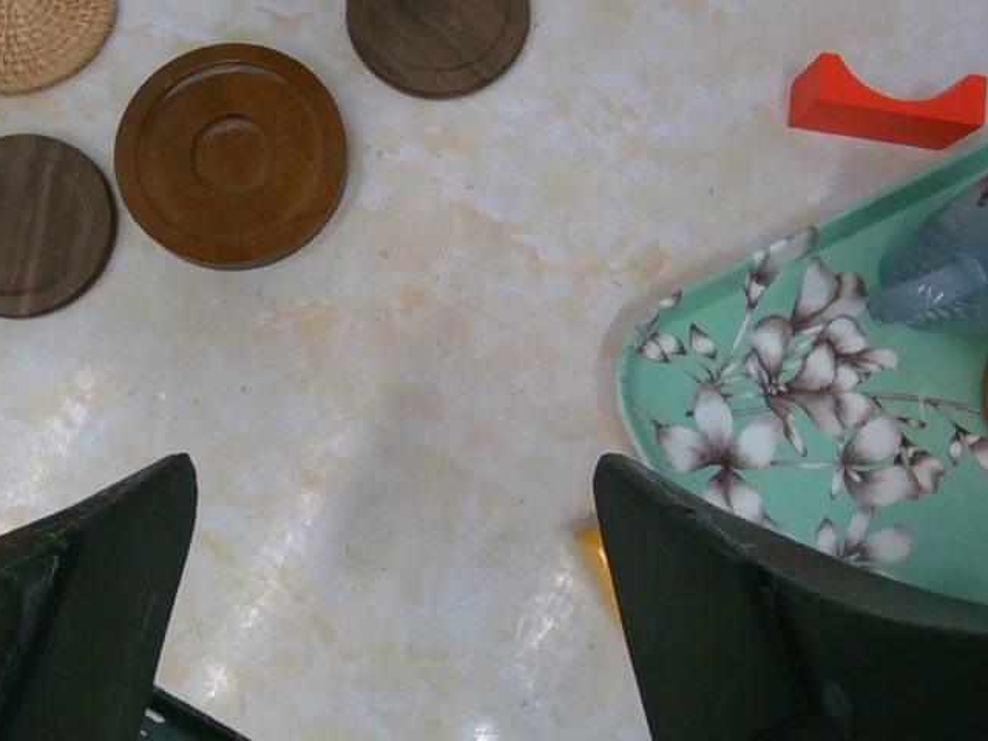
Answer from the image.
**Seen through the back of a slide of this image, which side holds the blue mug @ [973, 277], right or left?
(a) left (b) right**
(a)

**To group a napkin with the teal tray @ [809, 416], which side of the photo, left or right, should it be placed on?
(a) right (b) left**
(a)

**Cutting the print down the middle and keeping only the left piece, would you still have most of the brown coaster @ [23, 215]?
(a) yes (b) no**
(a)

